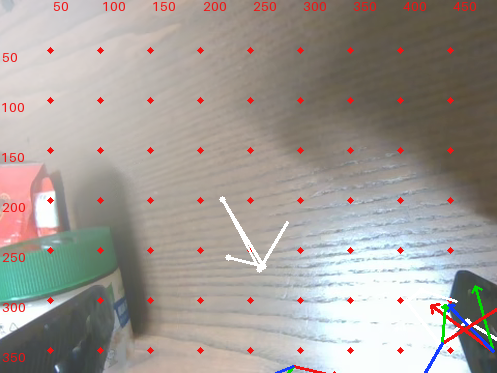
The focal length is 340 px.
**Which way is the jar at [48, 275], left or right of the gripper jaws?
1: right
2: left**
2

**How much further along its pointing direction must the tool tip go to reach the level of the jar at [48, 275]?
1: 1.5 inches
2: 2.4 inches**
2

